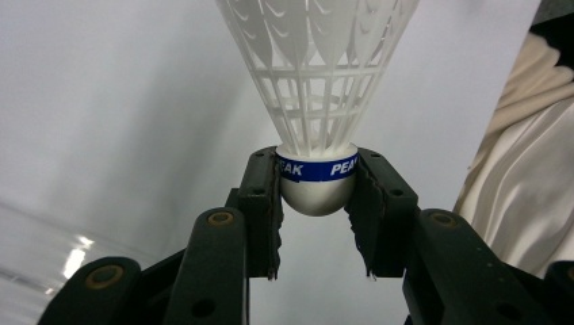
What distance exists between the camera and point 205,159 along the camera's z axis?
23.0 cm

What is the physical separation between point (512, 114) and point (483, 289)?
0.341 meters

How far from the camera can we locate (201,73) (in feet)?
0.752

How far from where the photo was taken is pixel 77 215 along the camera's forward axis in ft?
0.721

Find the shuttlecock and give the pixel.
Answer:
(318,168)

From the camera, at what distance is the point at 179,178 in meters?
0.228

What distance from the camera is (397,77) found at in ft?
0.810

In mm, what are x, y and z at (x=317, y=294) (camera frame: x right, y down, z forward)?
(25, 109, 242)

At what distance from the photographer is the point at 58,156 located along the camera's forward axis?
218 millimetres

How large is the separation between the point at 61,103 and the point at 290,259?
212 mm

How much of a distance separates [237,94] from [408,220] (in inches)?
7.30

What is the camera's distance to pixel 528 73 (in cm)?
31.3

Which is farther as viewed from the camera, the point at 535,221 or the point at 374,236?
the point at 535,221

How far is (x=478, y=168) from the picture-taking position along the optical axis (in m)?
0.305

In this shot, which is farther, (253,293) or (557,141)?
(557,141)

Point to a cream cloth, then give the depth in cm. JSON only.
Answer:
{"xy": [525, 183], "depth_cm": 28.1}

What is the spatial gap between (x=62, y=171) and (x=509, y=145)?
1.336 ft

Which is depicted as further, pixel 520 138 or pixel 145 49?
pixel 520 138

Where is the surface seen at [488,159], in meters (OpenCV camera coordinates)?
(0.209, -0.004, 0.304)
